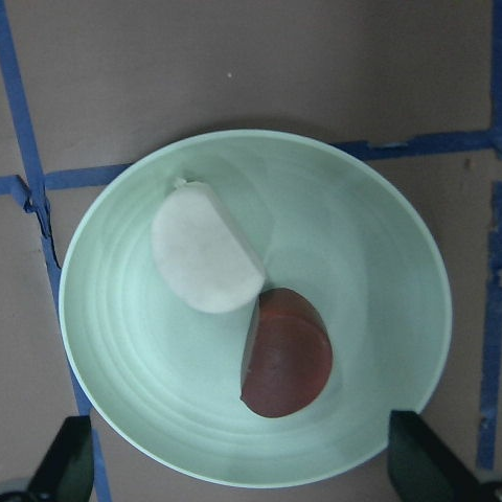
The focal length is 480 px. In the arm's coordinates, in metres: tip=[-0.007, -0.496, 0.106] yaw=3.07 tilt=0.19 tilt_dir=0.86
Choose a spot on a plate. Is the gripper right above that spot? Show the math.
Plate: pixel (364, 261)
Spot straight below the gripper: (245, 304)
Error right in the image ≈ 0.060 m
Error up in the image ≈ 0.026 m
Image right, in the arm's axes = (cos(yaw), sin(yaw)) = (cos(3.07), sin(3.07)) = (-0.997, 0.072)
Image up, in the arm's axes = (-sin(yaw), cos(yaw)) = (-0.072, -0.997)
Move = error right · image right + error up · image up = 0.060 · (-0.997, 0.072) + 0.026 · (-0.072, -0.997) = (-0.062, -0.022) m
Goal = tip + move = (-0.007, -0.496) + (-0.062, -0.022) = (-0.069, -0.518) m
Distance to move = √((-0.062)² + (-0.022)²) = 0.066 m
Lined up (within 0.02 m)? 0.066 ≥ 0.02, so no
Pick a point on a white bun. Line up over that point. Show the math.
White bun: pixel (204, 259)
Spot straight below the gripper: (245, 304)
Error right in the image ≈ -0.019 m
Error up in the image ≈ 0.034 m
Image right, in the arm's axes = (cos(yaw), sin(yaw)) = (cos(3.07), sin(3.07)) = (-0.997, 0.072)
Image up, in the arm's axes = (-sin(yaw), cos(yaw)) = (-0.072, -0.997)
Move = error right · image right + error up · image up = -0.019 · (-0.997, 0.072) + 0.034 · (-0.072, -0.997) = (0.016, -0.035) m
Goal = tip + move = (-0.007, -0.496) + (0.016, -0.035) = (0.009, -0.531) m
Distance to move = √(0.016² + (-0.035)²) = 0.038 m
Lined up before moving (within 0.02 m)? 0.038 ≥ 0.02, so no
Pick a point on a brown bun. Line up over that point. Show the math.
Brown bun: pixel (287, 351)
Spot straight below the gripper: (245, 304)
Error right in the image ≈ 0.020 m
Error up in the image ≈ -0.010 m
Image right, in the arm's axes = (cos(yaw), sin(yaw)) = (cos(3.07), sin(3.07)) = (-0.997, 0.072)
Image up, in the arm's axes = (-sin(yaw), cos(yaw)) = (-0.072, -0.997)
Move = error right · image right + error up · image up = 0.020 · (-0.997, 0.072) + (-0.010) · (-0.072, -0.997) = (-0.019, 0.011) m
Goal = tip + move = (-0.007, -0.496) + (-0.019, 0.011) = (-0.026, -0.485) m
Distance to move = √((-0.019)² + 0.011²) = 0.022 m
Lined up before moving (within 0.02 m)? 0.022 ≥ 0.02, so no
